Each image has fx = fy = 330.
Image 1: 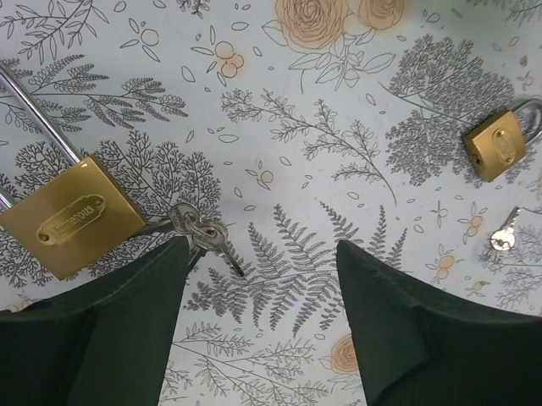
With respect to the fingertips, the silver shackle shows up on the left side of the frame.
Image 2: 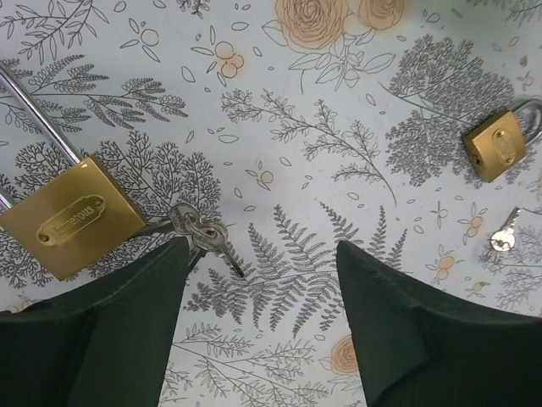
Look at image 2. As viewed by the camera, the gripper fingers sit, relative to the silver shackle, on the right.
